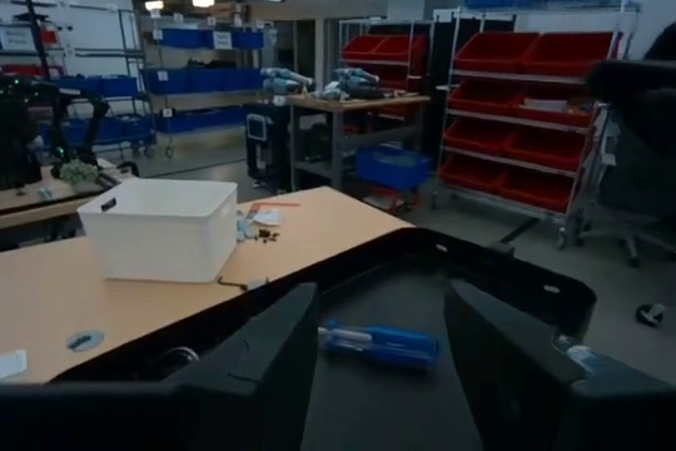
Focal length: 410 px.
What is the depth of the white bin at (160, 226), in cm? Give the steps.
Actual span ≈ 42.6 cm
Opposite edges: (85, 227), (238, 233)
Span in pixels = sqrt((238 - 85)^2 + (233 - 227)^2) = 153 px
Distance from the camera = focal length * actual span / span in pixels = 410 * 42.6 / 153 = 114.2 cm
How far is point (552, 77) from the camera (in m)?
2.981
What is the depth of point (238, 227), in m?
1.513
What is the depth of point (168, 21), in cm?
490.3
